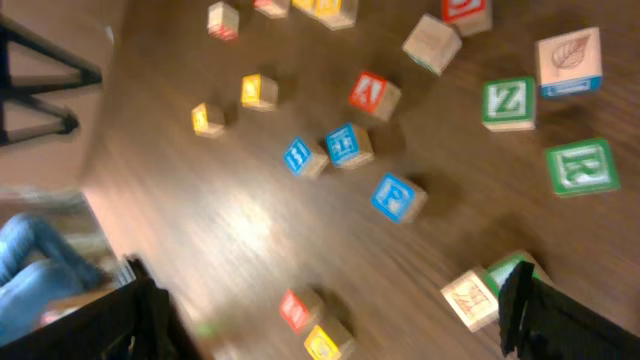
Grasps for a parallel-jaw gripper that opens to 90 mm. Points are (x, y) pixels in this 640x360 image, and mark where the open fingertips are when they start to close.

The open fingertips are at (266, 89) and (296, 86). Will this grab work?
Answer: No

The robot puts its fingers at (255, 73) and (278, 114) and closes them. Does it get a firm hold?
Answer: Yes

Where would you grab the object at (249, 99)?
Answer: [[254, 124], [268, 64]]

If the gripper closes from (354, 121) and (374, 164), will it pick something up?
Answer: Yes

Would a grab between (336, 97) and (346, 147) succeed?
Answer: No

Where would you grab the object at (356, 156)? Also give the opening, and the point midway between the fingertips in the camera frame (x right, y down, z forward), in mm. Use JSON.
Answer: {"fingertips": [[339, 123], [371, 174]], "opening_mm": 65, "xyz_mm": [38, -31, 323]}

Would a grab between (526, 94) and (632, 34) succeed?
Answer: No

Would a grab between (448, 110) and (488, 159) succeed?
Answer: No

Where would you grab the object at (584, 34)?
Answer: [[478, 125], [612, 48]]

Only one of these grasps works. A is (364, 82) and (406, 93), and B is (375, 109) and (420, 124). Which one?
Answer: A

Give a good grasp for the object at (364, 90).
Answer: [[347, 96], [408, 120]]

